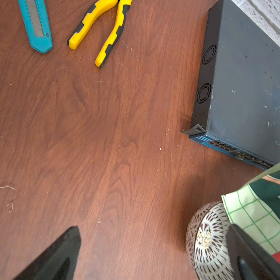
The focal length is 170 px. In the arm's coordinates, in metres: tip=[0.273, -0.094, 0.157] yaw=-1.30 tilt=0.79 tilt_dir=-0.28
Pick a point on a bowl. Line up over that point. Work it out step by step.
Bowl: at (205, 240)
Spot straight below the gripper: (104, 196)
Gap right in the picture ~ 0.125 m
Gap up in the picture ~ -0.055 m
Picture right, in the arm's axes = (cos(yaw), sin(yaw)) = (cos(-1.30), sin(-1.30)) = (0.267, -0.964)
Picture up, in the arm's axes = (-sin(yaw), cos(yaw)) = (0.964, 0.267)
Move = gap right * picture right + gap up * picture up = 0.125 * (0.267, -0.964) + (-0.055) * (0.964, 0.267) = (-0.020, -0.135) m
Target = tip + move = (0.273, -0.094) + (-0.020, -0.135) = (0.253, -0.229) m
Length of the move = sqrt((-0.020)**2 + (-0.135)**2) = 0.136 m
Lined up before the move (within 0.02 m)? 0.136 >= 0.02, so no
